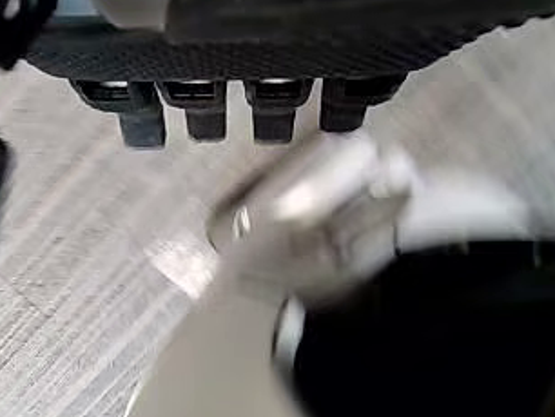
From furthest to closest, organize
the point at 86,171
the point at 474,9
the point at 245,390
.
the point at 86,171
the point at 245,390
the point at 474,9

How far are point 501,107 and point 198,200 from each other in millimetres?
329

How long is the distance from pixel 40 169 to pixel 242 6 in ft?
1.96

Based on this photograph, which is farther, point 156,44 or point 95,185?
point 95,185

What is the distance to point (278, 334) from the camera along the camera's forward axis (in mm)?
136

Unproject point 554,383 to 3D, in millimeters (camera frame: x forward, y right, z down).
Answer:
(113, 54, 35)

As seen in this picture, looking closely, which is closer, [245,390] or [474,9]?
[474,9]

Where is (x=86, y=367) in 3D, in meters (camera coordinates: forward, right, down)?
(0.619, -0.224, 0.186)

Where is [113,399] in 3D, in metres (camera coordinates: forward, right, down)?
(0.626, -0.194, 0.226)

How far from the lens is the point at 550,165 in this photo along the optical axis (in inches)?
24.08

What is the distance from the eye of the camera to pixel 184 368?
0.425 ft

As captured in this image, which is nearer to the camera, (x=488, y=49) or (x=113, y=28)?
(x=113, y=28)

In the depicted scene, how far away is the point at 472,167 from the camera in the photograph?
607 millimetres

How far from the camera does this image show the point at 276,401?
0.358 ft

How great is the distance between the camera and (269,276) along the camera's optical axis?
0.613 ft

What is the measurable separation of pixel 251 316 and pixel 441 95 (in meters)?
0.50

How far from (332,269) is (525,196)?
0.50 meters

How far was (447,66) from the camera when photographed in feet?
1.94

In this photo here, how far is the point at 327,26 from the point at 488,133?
59.3 cm

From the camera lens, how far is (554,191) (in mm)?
616

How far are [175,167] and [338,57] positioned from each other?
1.785 feet

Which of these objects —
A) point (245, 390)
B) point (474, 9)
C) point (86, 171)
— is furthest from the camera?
point (86, 171)

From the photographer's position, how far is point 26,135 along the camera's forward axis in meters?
0.58
